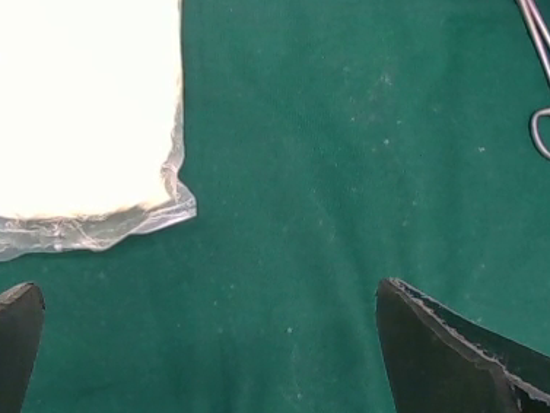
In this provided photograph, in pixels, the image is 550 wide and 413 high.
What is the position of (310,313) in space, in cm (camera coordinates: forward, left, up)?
(24.5, -1.5, -4.5)

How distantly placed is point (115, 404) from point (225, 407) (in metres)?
0.043

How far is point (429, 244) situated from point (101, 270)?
15.0 cm

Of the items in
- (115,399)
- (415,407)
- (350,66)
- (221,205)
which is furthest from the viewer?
(350,66)

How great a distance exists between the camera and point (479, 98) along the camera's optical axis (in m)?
0.298

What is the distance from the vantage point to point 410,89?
0.285 m

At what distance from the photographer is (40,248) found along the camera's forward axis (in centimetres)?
20.7

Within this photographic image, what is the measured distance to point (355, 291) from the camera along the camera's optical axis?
10.01 inches

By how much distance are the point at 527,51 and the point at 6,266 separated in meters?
0.283

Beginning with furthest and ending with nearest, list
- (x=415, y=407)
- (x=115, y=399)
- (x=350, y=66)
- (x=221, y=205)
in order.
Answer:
(x=350, y=66)
(x=221, y=205)
(x=115, y=399)
(x=415, y=407)

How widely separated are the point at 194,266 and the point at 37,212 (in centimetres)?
6.5

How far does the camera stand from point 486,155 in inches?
11.54

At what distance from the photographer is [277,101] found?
25.9 cm

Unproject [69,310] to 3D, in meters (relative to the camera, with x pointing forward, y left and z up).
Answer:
(0.213, 0.079, -0.040)

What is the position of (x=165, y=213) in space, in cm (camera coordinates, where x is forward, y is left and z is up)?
(22.1, 4.3, -0.3)

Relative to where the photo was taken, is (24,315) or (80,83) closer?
(24,315)

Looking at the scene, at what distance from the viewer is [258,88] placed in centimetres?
25.7

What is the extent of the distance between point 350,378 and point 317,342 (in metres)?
0.022

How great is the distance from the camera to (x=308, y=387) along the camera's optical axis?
0.784 feet

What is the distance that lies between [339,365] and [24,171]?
15.0cm

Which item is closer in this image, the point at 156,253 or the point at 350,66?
the point at 156,253

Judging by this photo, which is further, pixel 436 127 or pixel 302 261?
pixel 436 127

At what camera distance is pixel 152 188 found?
0.726 ft
